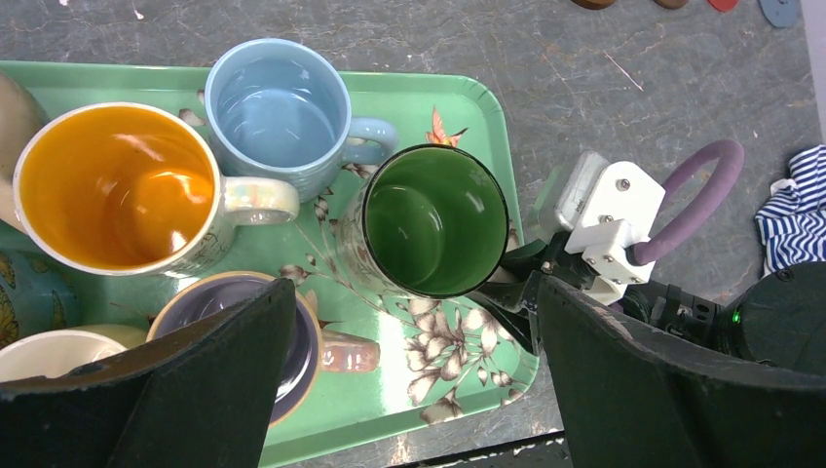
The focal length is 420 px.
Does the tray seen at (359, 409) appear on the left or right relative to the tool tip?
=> left
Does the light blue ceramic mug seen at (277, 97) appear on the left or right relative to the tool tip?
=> left
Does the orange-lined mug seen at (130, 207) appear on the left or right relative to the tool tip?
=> left
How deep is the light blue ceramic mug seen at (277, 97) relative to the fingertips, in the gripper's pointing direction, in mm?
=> 226
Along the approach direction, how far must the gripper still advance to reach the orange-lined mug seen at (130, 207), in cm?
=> 12.6
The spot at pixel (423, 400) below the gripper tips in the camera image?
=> yes
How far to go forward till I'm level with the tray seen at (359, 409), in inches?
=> 1.2
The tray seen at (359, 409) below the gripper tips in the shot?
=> yes
